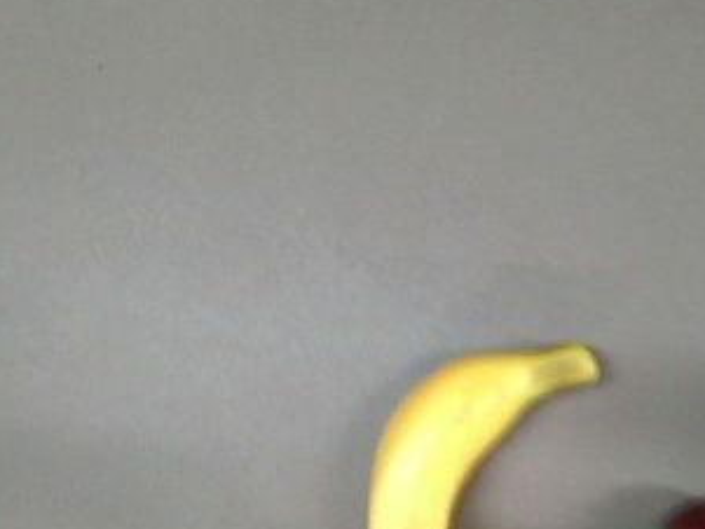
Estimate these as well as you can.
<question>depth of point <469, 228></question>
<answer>Approx. 15.1 inches.</answer>
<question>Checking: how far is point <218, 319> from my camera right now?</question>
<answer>Approx. 15.8 inches.</answer>
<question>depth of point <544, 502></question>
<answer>Approx. 14.2 inches.</answer>
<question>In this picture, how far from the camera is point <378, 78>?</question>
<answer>Approx. 15.7 inches.</answer>
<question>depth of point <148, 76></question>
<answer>Approx. 16.7 inches.</answer>
